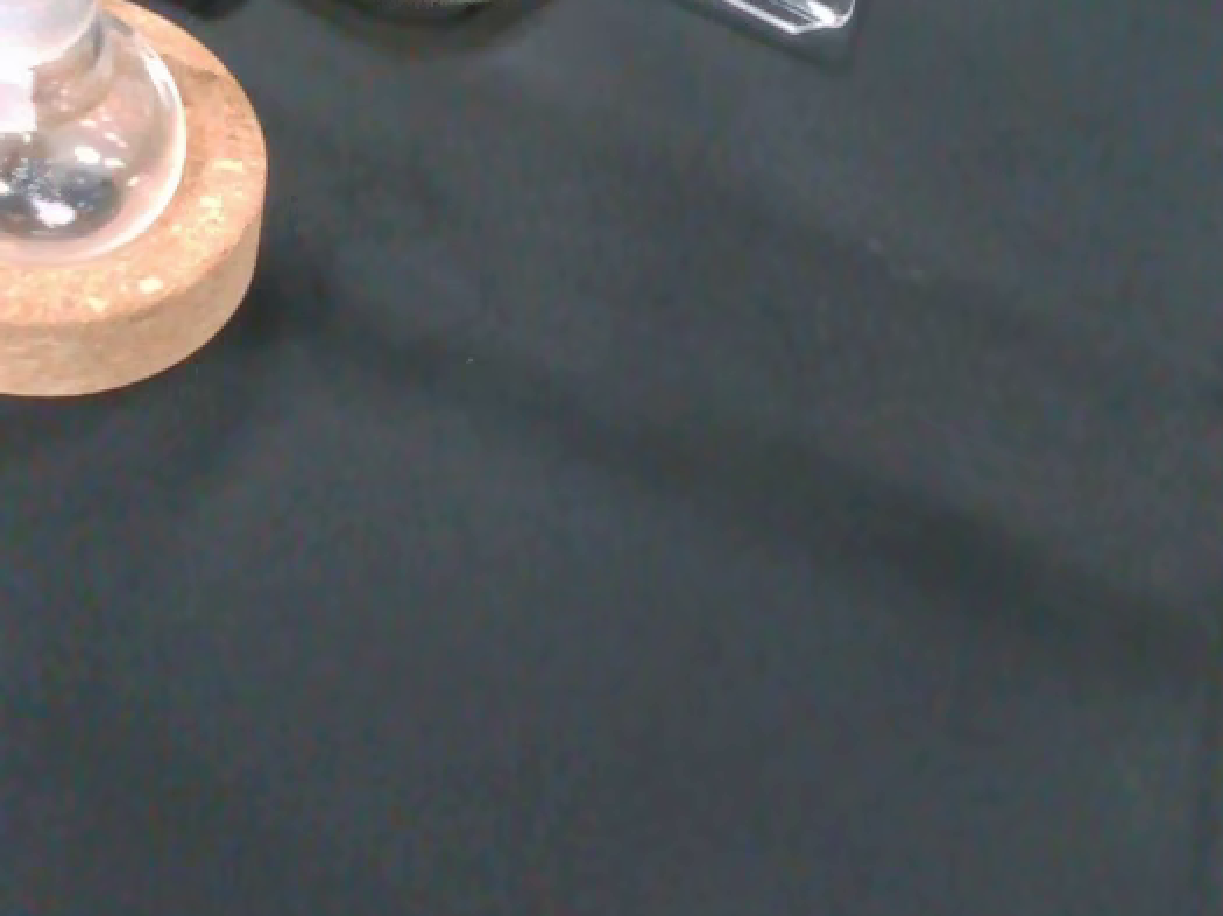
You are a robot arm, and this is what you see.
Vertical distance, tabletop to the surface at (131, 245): 3 cm
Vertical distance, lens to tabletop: 28 cm
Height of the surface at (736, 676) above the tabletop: 0 cm
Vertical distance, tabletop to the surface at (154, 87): 4 cm
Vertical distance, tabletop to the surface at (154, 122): 4 cm
